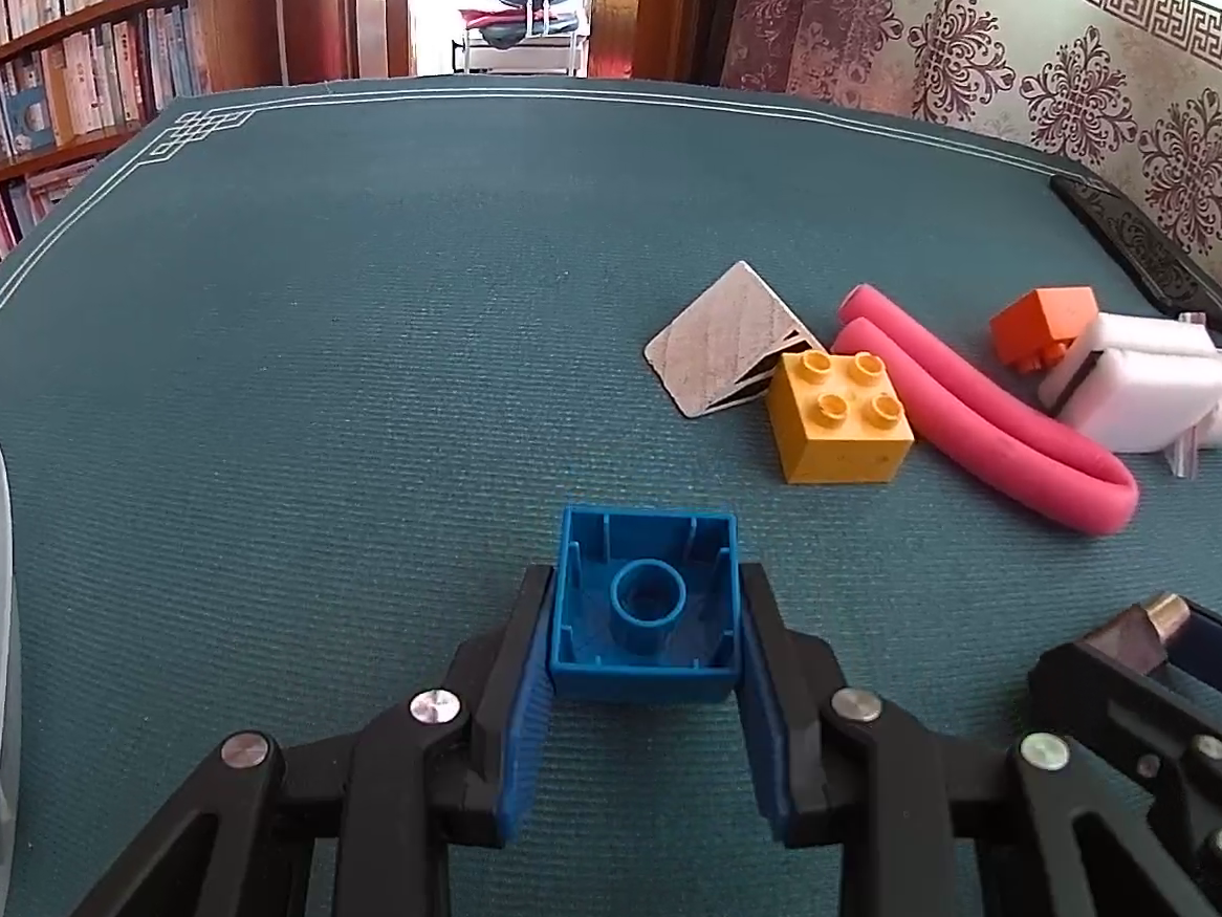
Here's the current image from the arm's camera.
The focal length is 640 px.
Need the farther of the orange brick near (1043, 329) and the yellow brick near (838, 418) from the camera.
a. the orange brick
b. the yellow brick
a

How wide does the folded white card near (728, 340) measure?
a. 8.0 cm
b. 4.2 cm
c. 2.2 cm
b

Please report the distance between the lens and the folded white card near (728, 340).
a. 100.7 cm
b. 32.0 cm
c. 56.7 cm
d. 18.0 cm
d

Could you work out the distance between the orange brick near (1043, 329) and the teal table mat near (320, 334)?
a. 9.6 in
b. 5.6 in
a

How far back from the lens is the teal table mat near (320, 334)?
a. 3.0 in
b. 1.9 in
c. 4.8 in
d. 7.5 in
d

